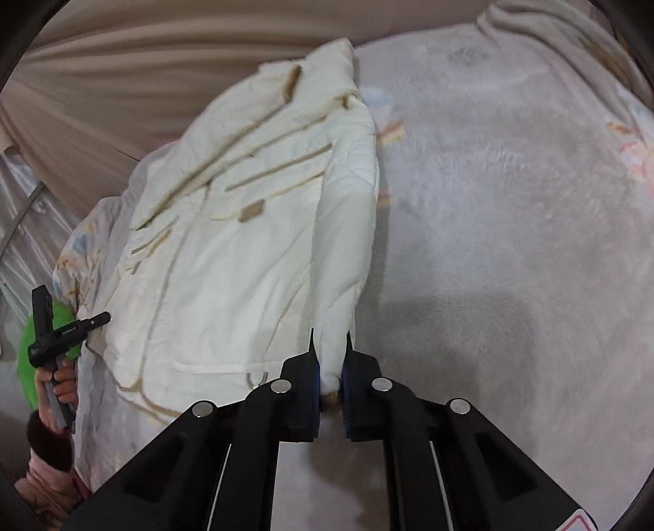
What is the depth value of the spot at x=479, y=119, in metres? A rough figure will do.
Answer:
around 0.18 metres
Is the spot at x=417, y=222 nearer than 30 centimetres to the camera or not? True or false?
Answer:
true
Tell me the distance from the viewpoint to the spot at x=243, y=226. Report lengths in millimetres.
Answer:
around 226 millimetres
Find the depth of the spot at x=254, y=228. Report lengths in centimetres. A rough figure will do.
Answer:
around 22 centimetres
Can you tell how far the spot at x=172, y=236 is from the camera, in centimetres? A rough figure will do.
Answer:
around 31 centimetres
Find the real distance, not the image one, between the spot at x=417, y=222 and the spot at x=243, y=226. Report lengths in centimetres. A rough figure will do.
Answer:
around 15 centimetres
